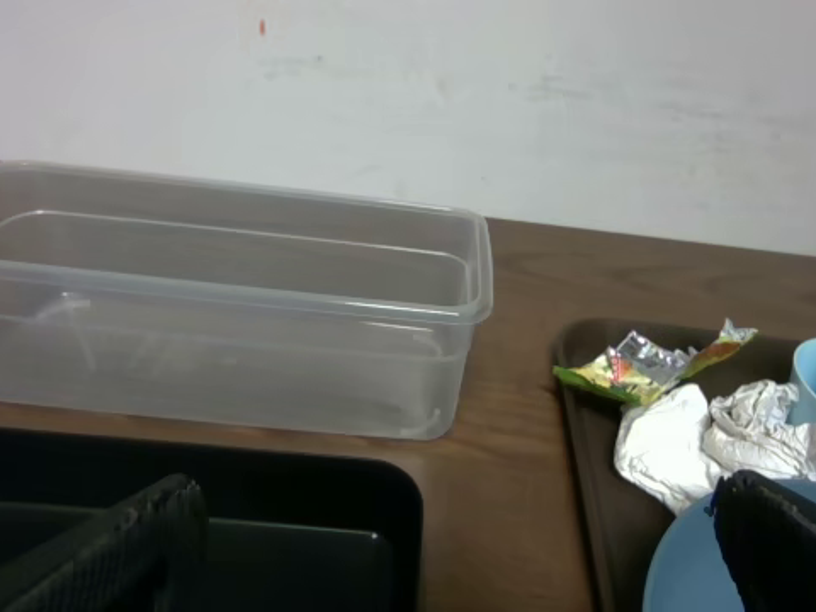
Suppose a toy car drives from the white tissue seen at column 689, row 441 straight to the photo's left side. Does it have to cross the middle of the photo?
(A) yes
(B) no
A
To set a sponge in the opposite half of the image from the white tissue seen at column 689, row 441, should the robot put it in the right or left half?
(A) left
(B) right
A
